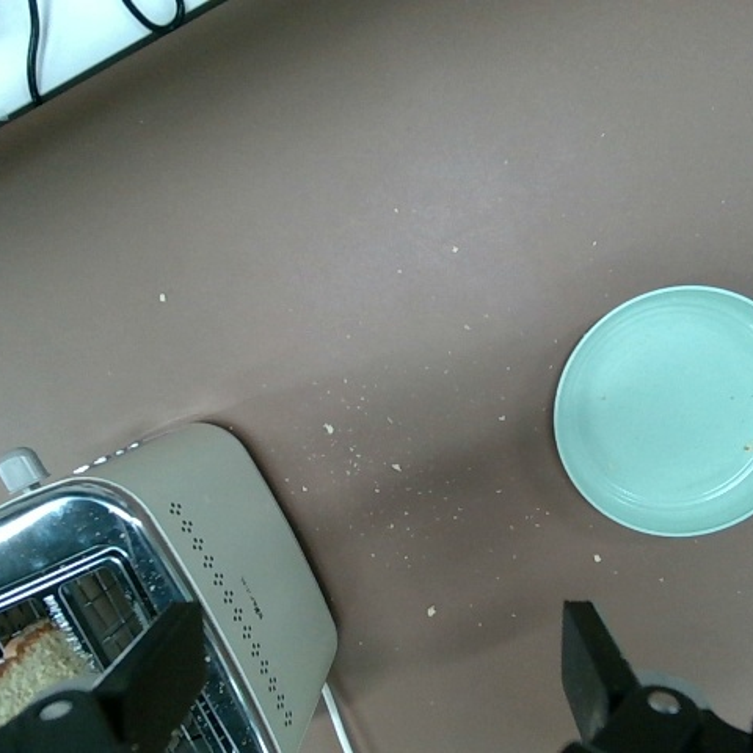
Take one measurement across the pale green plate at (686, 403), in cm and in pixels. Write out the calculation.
True size ≈ 19.9 cm
Opposite edges: (683, 287), (683, 535)
Apparent size = 535 - 287 = 248 px
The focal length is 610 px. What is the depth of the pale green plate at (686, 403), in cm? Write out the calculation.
Depth = focal length · true size / apparent size = 610 · 19.9 / 248 = 48.9 cm
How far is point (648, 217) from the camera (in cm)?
46.9
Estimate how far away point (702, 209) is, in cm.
46.5
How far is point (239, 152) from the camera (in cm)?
48.3
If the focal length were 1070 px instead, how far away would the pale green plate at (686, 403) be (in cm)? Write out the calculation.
Depth = focal length · true size / apparent size = 1070 · 19.9 / 248 = 85.9 cm
